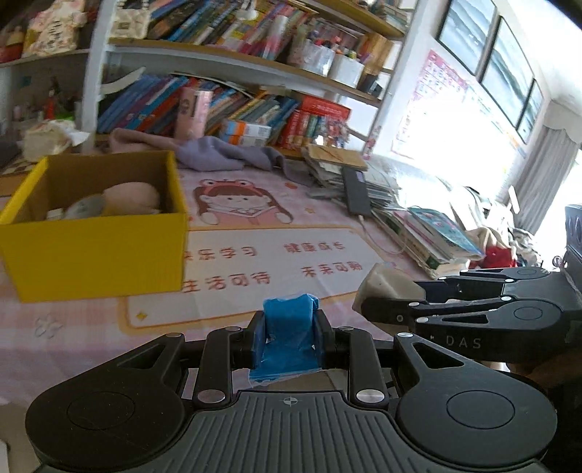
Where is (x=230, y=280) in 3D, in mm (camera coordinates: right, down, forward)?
(-89, 41, 380)

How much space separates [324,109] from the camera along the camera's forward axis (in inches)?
35.11

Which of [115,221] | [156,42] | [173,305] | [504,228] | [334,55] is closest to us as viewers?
[115,221]

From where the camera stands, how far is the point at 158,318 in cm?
28.9

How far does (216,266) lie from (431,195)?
1341mm

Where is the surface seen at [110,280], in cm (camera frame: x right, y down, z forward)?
(-21.4, 3.4, 26.6)

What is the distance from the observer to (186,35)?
537mm

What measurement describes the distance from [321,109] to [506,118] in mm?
2058

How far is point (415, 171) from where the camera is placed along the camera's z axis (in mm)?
1343

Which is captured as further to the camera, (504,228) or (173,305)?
(504,228)

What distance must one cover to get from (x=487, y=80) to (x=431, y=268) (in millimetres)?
1801

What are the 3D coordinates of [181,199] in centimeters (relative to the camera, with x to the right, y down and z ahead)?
(-12.7, -5.9, 28.8)

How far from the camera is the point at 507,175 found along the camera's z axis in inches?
86.99

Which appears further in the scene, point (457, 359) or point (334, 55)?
point (334, 55)

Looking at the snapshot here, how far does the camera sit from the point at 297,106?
86.9 cm

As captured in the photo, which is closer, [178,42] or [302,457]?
[302,457]

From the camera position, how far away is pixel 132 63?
0.635 m

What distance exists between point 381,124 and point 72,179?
37.94 inches

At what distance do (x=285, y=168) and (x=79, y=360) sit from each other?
27.97 inches

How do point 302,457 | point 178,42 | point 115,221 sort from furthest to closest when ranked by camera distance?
point 178,42 → point 115,221 → point 302,457

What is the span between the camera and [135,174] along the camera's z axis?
1.281 feet

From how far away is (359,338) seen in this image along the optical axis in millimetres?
91

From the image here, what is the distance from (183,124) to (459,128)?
1.779 metres
